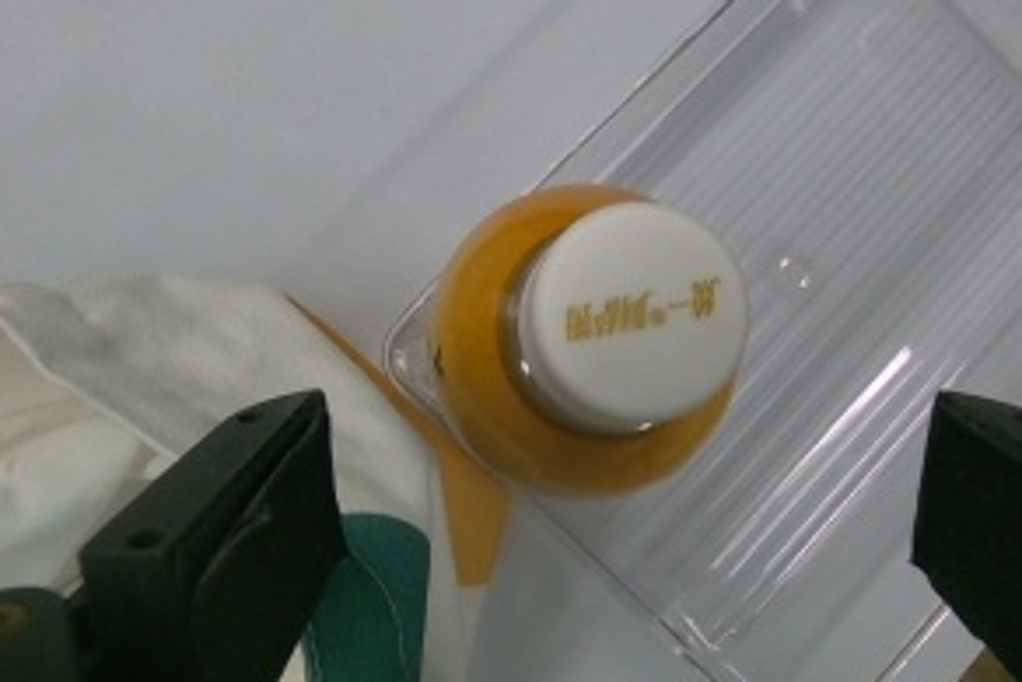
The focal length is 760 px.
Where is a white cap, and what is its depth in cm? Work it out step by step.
Location: (635, 288)
Opposite edges: (524, 351), (740, 279)
Size in pixels = √((740 - 524)² + (351 - 279)²) = 228 px
Physical size ≈ 3.0 cm
Depth = focal length × physical size / size in pixels = 760 × 3.0 / 228 = 10.0 cm
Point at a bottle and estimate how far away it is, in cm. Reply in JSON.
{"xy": [589, 320], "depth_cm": 9.7}
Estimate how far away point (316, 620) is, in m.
0.142
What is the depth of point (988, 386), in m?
0.288
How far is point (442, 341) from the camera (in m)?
0.134
